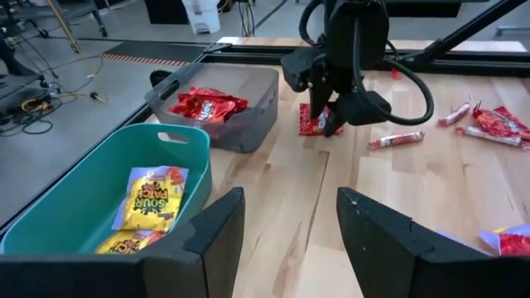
Prompt: A person facing toward the camera: which side of the yellow Sour Patch packet at (147, 212) is the red packet at (310, 125) on for them, right or left?
Response: Left.

Prompt: If this photo were mirrored horizontally, on which side of the gripper would the red packet at (310, 125) appear, right or left?
Response: Left.

Prompt: If the gripper must move toward the yellow Sour Patch packet at (147, 212), should it shift left or right in this view?
Response: Left.

